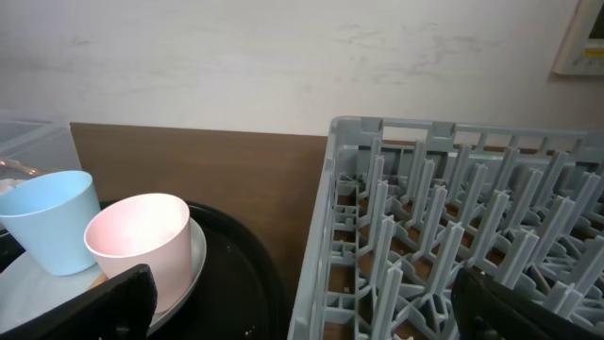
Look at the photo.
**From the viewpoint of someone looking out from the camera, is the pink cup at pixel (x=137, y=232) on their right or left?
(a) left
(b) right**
a

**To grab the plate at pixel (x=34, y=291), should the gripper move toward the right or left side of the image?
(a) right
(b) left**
b

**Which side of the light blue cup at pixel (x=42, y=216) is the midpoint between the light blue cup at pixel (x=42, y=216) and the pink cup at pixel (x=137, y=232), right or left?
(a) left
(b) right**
b

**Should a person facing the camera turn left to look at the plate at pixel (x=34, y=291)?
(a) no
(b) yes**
a

